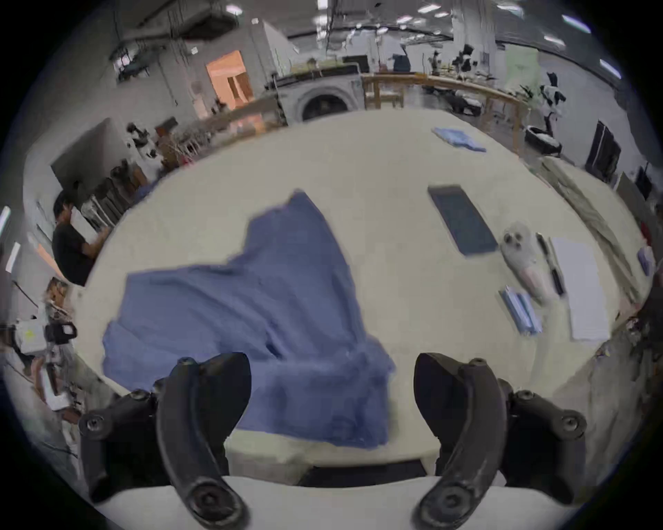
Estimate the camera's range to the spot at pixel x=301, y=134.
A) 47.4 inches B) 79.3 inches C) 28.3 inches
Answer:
C) 28.3 inches
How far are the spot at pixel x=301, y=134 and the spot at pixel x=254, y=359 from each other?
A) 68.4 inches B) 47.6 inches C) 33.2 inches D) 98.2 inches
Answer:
C) 33.2 inches
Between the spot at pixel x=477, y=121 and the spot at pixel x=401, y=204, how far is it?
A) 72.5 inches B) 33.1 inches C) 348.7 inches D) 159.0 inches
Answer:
D) 159.0 inches
